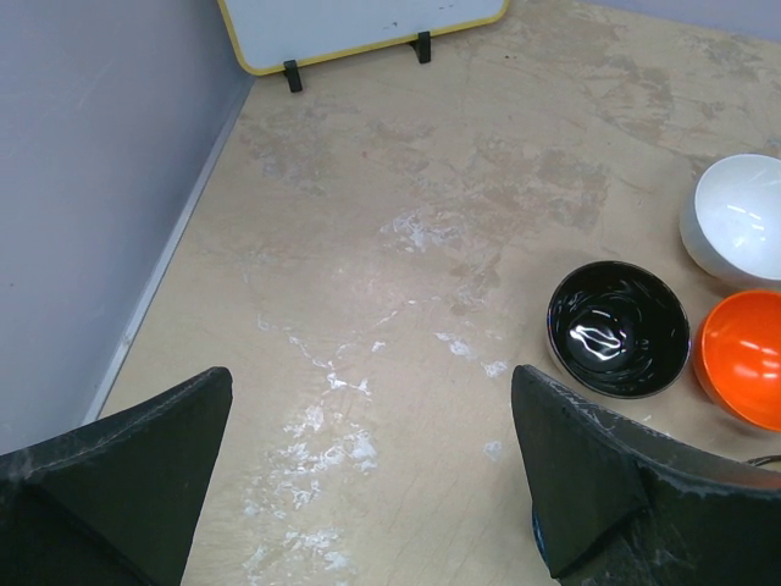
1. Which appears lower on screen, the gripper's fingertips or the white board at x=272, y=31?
The gripper's fingertips.
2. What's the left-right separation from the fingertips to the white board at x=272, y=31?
11.3 cm to the left.
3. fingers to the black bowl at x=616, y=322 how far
About 32.8 cm.
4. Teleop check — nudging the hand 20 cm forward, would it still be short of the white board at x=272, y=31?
Yes.
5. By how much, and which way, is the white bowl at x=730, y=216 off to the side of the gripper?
32.0 cm to the right.
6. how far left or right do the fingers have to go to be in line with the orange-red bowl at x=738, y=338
30.1 cm to the right.
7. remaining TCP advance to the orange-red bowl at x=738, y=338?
About 16.0 cm.
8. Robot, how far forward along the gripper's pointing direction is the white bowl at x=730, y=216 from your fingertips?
About 26.5 cm.
